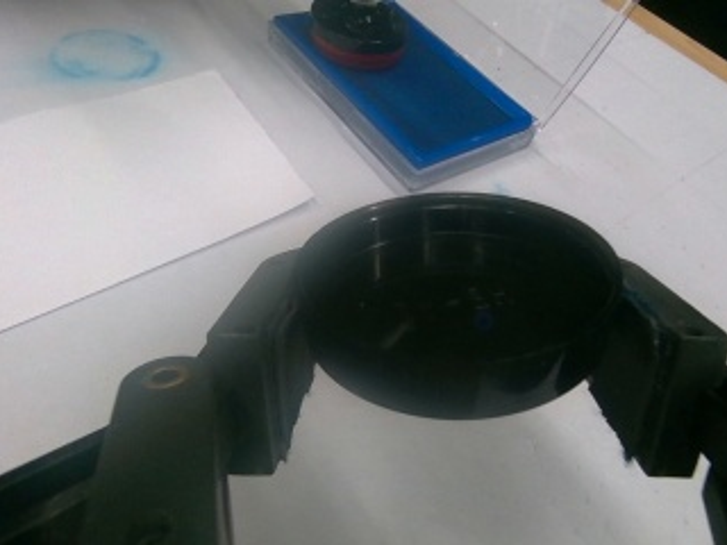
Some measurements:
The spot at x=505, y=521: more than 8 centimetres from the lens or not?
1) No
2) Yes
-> 2
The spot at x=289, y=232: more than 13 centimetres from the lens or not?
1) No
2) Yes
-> 2
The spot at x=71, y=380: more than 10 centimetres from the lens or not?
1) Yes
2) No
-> 1
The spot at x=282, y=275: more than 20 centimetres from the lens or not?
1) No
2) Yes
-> 1
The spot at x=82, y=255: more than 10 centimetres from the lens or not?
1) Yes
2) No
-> 1
